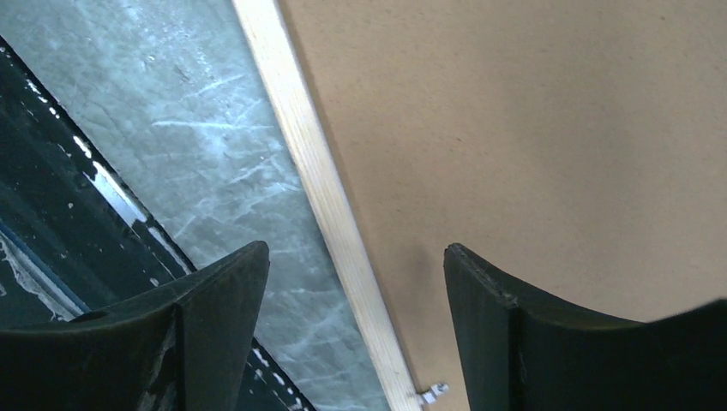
What distance separates the point at 615,68 from the camera?
0.164m
I need to know if the point at 672,274 is closer than 0.09m to the camera. Return a boolean.
False
The point at 309,248 is how far from the camera?
0.193m
Camera distance of the point at 548,97?
0.167m
Need depth of the point at 509,314 from the camera.
0.080m
Compute the depth of the point at 561,100 in camera coordinates.
0.168m
